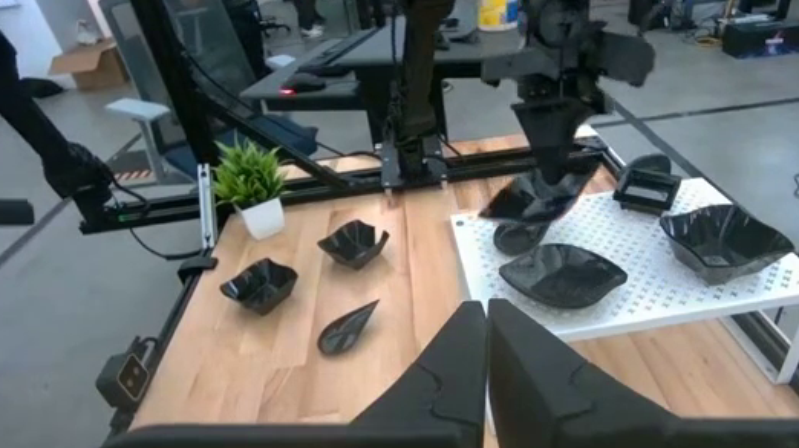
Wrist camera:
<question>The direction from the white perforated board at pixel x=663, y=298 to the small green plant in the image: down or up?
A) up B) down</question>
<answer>A</answer>
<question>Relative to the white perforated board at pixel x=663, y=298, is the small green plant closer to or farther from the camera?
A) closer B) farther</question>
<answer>B</answer>
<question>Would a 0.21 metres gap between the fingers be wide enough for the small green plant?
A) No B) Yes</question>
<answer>B</answer>
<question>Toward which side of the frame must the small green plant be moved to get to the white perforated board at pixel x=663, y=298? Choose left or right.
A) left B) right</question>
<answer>B</answer>
